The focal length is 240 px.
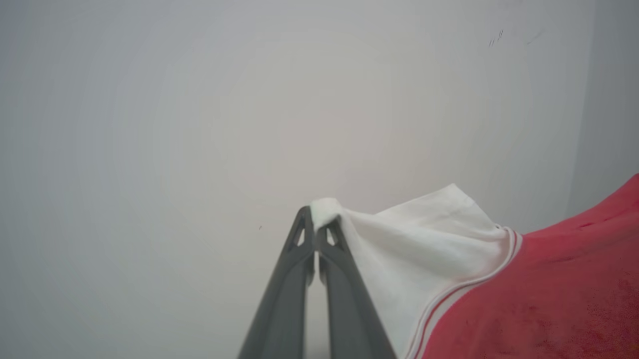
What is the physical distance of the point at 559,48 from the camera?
49.1 cm

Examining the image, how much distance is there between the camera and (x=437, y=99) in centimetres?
51.6

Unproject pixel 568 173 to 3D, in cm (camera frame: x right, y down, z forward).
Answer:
(59.3, -4.1, 56.9)

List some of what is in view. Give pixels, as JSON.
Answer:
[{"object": "garment", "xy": [430, 240]}]

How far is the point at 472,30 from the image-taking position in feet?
1.62

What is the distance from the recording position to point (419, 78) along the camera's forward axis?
500 millimetres

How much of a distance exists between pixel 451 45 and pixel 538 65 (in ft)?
0.61

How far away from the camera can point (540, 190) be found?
1.849 feet

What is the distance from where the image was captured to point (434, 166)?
0.55 m

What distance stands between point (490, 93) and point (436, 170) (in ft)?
0.66

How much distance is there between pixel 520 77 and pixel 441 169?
0.797 ft

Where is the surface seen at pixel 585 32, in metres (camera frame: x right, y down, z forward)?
(0.596, -0.359, 0.514)

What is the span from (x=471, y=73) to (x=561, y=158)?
0.32 metres

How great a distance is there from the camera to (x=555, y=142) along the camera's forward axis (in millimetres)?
558

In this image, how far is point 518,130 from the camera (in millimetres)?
551
